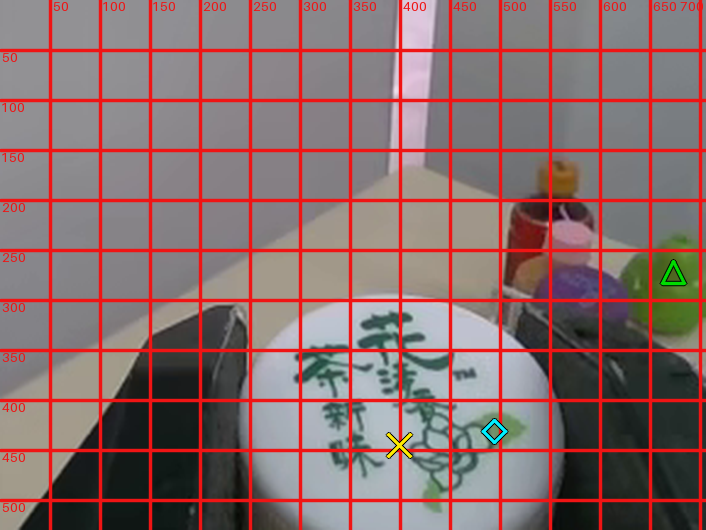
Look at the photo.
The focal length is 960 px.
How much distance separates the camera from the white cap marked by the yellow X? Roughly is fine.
Approx. 8 cm
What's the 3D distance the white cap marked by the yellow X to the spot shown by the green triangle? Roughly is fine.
Approx. 72 cm
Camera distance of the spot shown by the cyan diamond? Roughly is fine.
Approx. 8 cm
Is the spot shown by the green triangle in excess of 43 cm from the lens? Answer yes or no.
Yes
